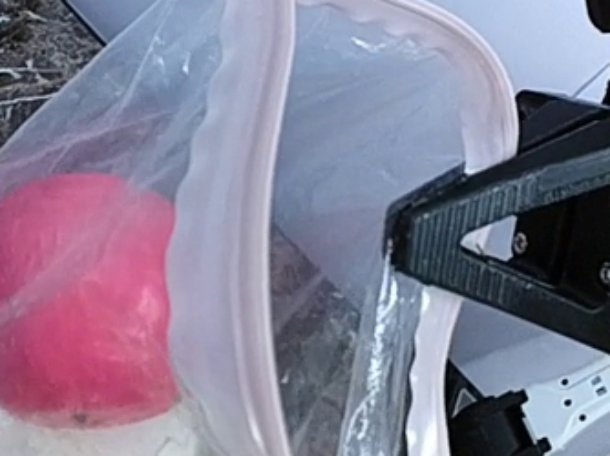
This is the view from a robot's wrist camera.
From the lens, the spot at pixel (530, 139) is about 6.3 inches away.
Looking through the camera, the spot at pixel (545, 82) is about 23.6 inches away.
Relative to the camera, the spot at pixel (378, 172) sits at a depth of 6.3 inches.
